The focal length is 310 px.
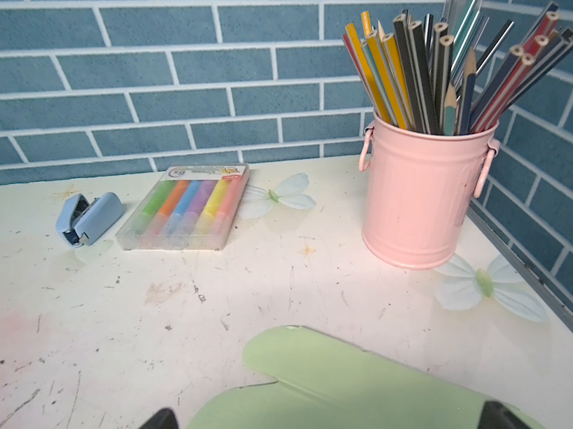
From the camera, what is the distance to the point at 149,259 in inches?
12.25

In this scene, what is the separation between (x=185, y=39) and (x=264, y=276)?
300 millimetres

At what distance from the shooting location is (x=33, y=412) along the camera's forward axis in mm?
204

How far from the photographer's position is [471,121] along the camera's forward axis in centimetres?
19.7

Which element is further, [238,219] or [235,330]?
[238,219]

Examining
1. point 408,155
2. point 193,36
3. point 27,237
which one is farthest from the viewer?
point 193,36

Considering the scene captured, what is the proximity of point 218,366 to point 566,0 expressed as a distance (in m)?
0.41

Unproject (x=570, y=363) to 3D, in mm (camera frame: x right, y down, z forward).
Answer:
(199, 97, 184)

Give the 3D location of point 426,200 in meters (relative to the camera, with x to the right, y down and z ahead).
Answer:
(0.111, -0.009, 0.231)

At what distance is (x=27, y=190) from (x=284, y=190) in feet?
1.06

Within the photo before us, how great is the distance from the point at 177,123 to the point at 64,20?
0.14 metres

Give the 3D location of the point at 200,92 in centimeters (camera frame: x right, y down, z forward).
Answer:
(-10.9, -14.8, 44.3)

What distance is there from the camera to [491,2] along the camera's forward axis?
0.36m

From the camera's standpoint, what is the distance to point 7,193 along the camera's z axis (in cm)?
43.4

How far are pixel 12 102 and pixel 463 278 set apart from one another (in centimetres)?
55.1

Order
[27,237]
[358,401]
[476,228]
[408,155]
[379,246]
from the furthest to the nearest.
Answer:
[27,237] → [476,228] → [379,246] → [408,155] → [358,401]

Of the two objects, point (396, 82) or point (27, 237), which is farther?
point (27, 237)

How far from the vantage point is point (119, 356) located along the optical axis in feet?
0.75

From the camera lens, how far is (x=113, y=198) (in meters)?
0.36

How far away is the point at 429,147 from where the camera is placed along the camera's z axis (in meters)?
0.21

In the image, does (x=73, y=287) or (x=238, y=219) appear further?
(x=238, y=219)

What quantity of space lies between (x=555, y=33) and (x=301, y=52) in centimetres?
30.4

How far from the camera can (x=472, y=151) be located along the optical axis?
0.689 ft
